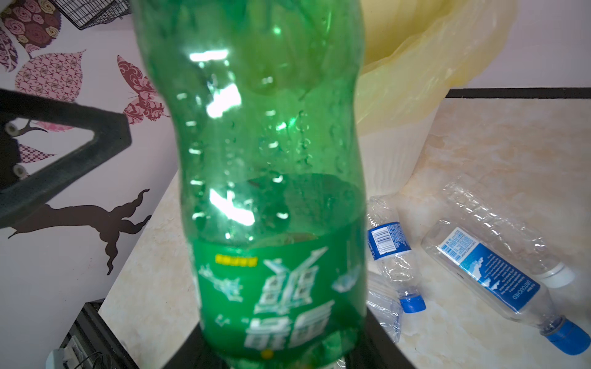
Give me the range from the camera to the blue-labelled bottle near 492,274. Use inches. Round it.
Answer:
10
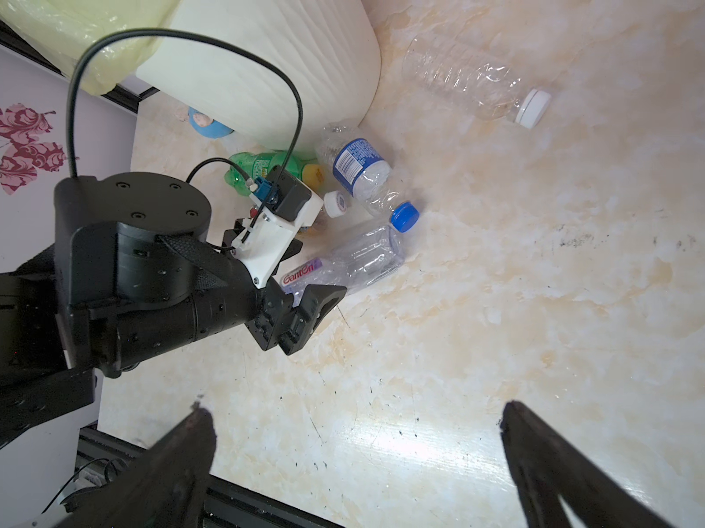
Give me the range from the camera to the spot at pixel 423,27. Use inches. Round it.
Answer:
15
